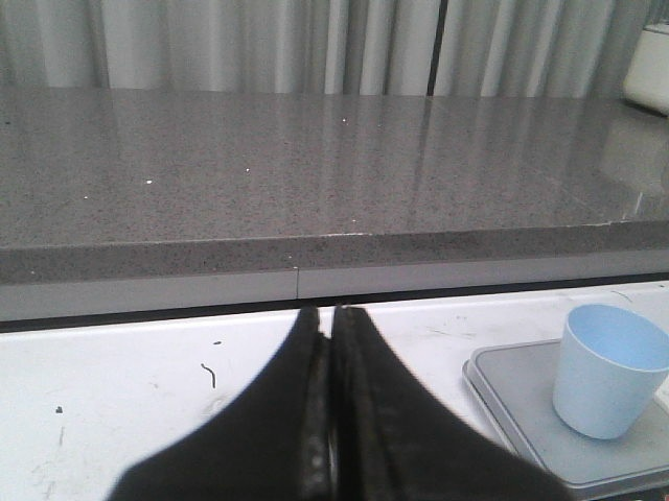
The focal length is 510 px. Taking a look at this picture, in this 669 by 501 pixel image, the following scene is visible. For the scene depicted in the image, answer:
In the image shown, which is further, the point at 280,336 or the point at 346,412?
the point at 280,336

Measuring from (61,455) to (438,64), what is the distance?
1.041 m

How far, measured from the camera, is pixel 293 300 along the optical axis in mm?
587

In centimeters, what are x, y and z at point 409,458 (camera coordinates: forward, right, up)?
(6.4, 0.9, -2.9)

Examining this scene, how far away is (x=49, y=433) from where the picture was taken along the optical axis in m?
0.418

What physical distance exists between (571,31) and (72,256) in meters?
1.183

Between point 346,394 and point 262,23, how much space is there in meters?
1.081

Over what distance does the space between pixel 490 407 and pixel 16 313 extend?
46.8 cm

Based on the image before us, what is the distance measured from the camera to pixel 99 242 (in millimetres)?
505

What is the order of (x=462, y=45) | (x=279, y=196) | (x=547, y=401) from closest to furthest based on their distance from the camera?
(x=547, y=401)
(x=279, y=196)
(x=462, y=45)

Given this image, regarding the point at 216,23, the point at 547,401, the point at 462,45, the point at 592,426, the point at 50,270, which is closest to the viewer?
the point at 592,426

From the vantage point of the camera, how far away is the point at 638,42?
1.159m

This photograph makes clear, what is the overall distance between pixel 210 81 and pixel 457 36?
54.7cm

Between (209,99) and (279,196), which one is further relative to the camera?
(209,99)

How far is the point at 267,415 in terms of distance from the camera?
0.241 feet

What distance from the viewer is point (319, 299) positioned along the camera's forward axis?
0.595 meters

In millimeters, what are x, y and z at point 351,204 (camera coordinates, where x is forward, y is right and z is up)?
(620, 20, 28)

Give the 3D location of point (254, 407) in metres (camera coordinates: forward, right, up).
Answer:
(0.076, -0.012, -0.027)

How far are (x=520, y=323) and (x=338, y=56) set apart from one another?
0.731 meters

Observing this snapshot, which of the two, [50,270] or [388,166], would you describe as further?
[388,166]

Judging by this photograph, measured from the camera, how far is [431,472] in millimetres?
61

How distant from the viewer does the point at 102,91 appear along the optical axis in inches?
40.16

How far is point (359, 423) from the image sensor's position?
0.078 metres
